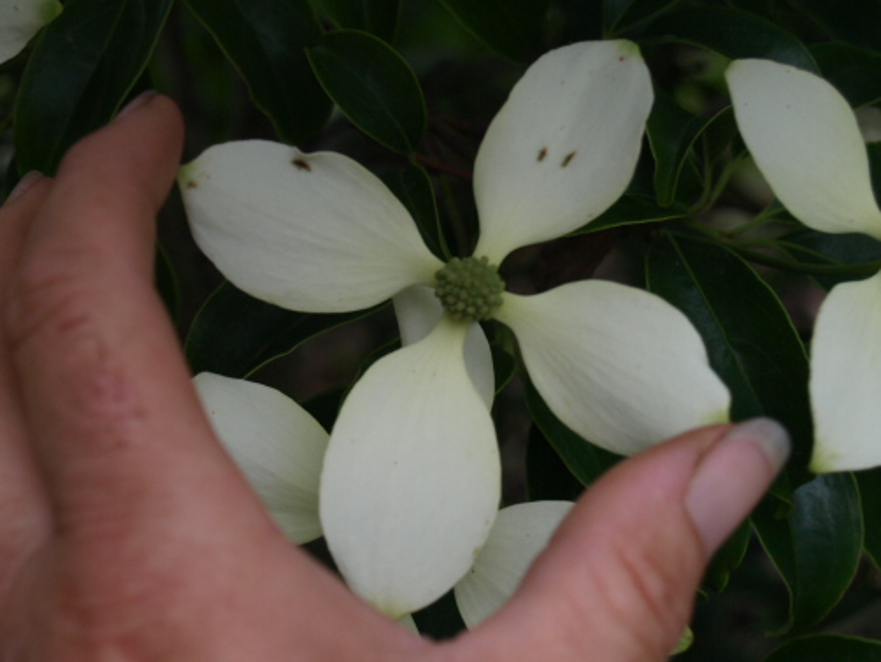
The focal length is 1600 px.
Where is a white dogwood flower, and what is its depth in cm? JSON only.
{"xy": [427, 388], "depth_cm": 30.1}
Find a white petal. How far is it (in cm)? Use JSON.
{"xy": [409, 476], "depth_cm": 29.2}
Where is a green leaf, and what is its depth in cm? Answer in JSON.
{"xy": [93, 51], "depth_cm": 34.3}
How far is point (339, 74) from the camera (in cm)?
34.7
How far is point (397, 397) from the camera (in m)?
0.299
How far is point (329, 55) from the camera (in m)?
0.347
